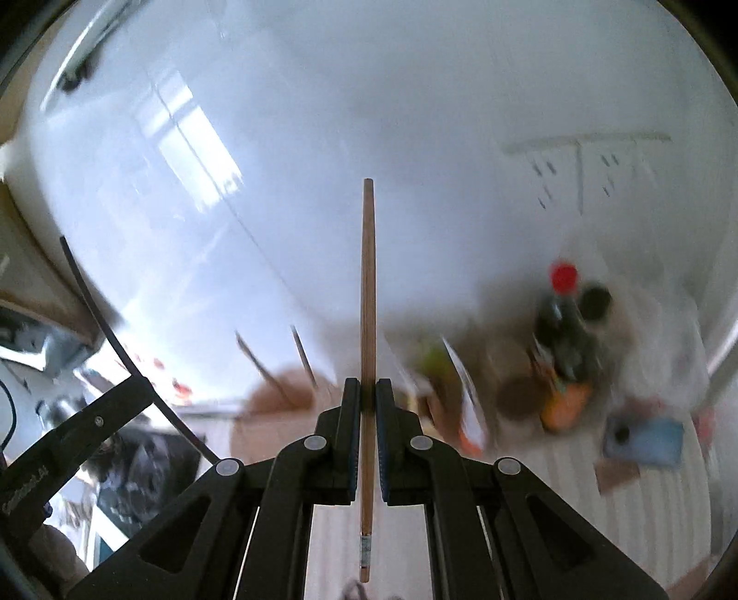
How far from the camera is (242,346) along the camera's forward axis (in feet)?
1.264

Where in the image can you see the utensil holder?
[286,396]

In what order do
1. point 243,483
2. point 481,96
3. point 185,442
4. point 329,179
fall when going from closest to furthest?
point 243,483
point 481,96
point 329,179
point 185,442

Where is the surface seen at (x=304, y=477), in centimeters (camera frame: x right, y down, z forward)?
(-1.7, 4.1, 6.2)

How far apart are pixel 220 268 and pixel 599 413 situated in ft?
1.804

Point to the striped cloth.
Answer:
(576, 503)

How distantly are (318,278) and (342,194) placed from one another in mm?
99

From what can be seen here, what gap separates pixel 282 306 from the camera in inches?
13.06

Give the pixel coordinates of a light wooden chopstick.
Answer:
(367, 286)

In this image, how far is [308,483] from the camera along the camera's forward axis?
0.207 ft

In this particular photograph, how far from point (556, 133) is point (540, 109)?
0.092 feet

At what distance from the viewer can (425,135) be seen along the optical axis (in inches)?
7.84

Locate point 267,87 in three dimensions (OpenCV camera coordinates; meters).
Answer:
(-0.085, -0.187, 0.166)

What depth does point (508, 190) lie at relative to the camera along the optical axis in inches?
8.89

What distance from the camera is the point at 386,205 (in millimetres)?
246

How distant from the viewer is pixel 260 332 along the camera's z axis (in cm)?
36.3

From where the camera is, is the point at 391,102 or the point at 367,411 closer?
the point at 367,411

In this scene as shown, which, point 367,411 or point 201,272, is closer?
point 367,411

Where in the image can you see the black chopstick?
(99,318)

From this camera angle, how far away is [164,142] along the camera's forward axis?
7.27 inches

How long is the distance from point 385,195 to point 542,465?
1.293 feet
